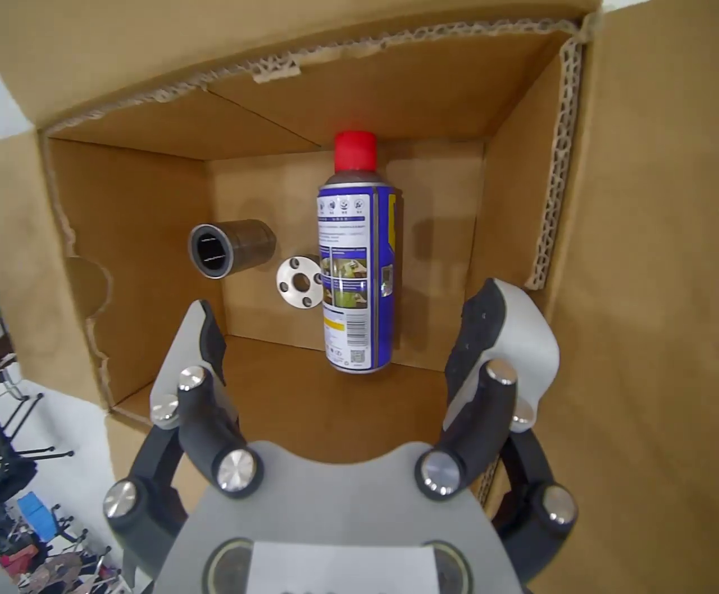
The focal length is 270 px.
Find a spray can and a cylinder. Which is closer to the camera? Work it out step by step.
Spray can: pixel (356, 265), depth ≈ 20.3 cm
Cylinder: pixel (230, 249), depth ≈ 23.1 cm
Compare the depths: 20.3 < 23.1
Closer: spray can
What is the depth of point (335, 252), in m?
0.206
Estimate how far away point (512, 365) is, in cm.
7.5
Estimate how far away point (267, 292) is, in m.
0.315
